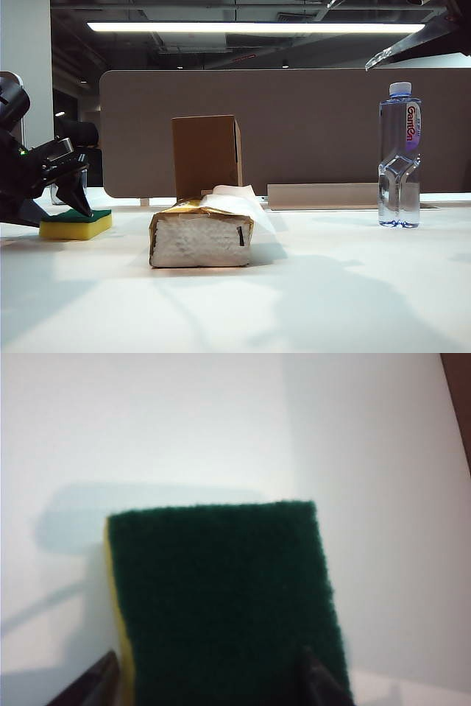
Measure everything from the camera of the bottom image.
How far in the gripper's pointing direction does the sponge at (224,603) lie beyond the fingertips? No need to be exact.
Approximately 0.01 meters.
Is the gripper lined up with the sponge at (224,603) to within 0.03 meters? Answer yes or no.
Yes.
